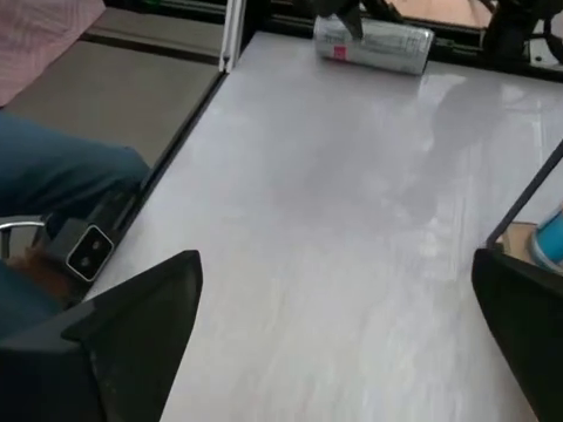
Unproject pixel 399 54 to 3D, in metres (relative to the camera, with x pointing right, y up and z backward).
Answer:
(0.153, 0.203, -0.488)

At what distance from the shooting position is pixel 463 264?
367mm

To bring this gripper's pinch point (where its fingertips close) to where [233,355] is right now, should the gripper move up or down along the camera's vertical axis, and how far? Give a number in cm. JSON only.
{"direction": "down", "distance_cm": 10.7}

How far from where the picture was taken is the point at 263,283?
37.0 cm

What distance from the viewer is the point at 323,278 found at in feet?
1.208

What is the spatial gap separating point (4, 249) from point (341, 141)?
46.52 inches

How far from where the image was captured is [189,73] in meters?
1.764

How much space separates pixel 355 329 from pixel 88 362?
30.6 cm

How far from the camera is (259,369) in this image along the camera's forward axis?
0.326 m

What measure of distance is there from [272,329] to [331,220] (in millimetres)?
129

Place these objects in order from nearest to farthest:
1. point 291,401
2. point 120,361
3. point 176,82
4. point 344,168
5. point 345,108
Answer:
point 120,361, point 291,401, point 344,168, point 345,108, point 176,82

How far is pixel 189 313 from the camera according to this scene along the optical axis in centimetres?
9.8

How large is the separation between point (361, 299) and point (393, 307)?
0.030 m

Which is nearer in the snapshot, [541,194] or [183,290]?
[183,290]

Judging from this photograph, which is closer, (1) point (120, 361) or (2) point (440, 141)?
(1) point (120, 361)

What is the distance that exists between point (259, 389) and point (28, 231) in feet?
3.927

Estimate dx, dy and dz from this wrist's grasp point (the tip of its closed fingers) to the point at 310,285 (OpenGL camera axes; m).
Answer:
(0.012, -0.052, -0.257)

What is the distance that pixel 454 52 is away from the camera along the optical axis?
523 millimetres

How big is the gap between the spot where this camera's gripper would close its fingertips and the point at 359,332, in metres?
0.252

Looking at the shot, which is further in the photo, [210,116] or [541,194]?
[210,116]

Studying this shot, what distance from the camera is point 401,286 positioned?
1.176 feet

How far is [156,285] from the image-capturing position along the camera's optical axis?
0.083 metres

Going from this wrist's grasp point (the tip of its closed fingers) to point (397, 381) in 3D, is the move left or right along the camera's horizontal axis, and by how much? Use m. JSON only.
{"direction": "right", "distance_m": 0.081}

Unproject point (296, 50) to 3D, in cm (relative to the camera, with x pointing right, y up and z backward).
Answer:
(2.3, 24.0, -57.1)

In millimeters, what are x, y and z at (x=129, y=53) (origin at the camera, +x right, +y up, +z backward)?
(-734, 766, -1884)

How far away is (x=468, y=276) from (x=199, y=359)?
0.261 m

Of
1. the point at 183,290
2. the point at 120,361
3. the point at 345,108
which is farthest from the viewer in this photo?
the point at 345,108
